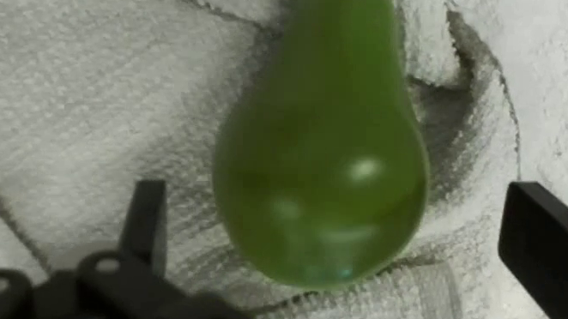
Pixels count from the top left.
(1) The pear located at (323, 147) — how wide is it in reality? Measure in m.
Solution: About 0.056 m, judging by the image.
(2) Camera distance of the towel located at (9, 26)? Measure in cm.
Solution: Looks like 19.1 cm.
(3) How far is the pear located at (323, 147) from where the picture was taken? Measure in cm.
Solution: 15.6 cm.
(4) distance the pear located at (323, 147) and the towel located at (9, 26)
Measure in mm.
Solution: Around 102 mm.
